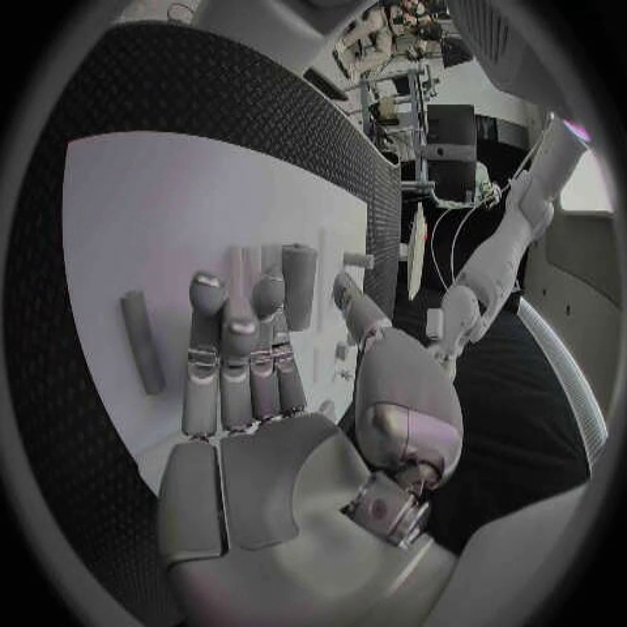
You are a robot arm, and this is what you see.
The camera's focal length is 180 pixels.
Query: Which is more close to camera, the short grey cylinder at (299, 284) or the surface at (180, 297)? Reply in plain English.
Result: Closer: the surface at (180, 297)
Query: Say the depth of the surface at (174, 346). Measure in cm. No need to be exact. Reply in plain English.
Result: Looks like 10 cm.
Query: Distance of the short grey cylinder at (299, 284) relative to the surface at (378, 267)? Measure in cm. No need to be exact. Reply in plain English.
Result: It's about 33 cm.
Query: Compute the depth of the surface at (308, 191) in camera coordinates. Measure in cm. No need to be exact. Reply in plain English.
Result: That's 17 cm.
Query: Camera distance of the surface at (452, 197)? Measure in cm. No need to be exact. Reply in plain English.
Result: 82 cm from the camera.
